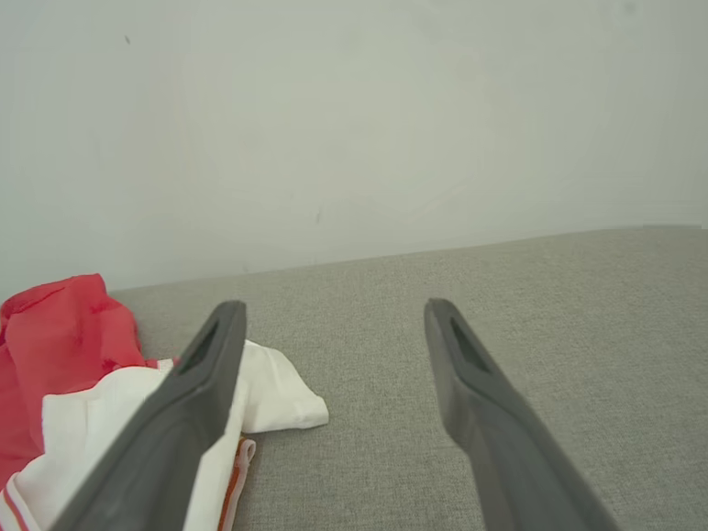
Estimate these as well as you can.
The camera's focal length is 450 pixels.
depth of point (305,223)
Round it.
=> About 0.59 meters
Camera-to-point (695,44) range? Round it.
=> About 0.50 meters
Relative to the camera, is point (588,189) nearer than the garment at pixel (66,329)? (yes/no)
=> No
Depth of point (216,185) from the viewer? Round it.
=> About 0.57 meters
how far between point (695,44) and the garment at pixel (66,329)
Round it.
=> About 0.70 meters
